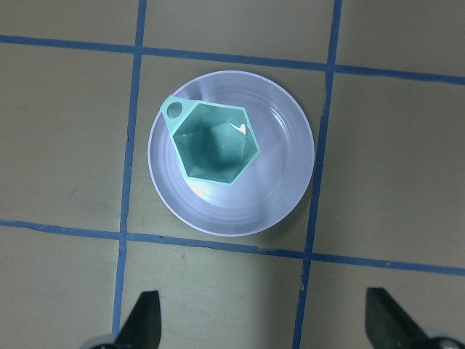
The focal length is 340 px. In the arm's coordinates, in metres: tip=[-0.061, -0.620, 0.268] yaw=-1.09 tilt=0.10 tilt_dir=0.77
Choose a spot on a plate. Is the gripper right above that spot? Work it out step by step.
Plate: pixel (243, 209)
Where the gripper would land: (252, 217)
Gap right in the picture ≈ -0.011 m
Gap up in the picture ≈ 0.010 m
Picture right, in the arm's axes = (cos(yaw), sin(yaw)) = (cos(-1.09), sin(-1.09)) = (0.462, -0.887)
Picture up, in the arm's axes = (-sin(yaw), cos(yaw)) = (0.887, 0.462)
Move = gap right · picture right + gap up · picture up = -0.011 · (0.462, -0.887) + 0.010 · (0.887, 0.462) = (0.004, 0.014) m
Goal = tip + move = (-0.061, -0.620) + (0.004, 0.014) = (-0.057, -0.606) m
Distance to move = √(0.004² + 0.014²) = 0.015 m
Lined up (within 0.02 m)? 0.015 < 0.02, so yes
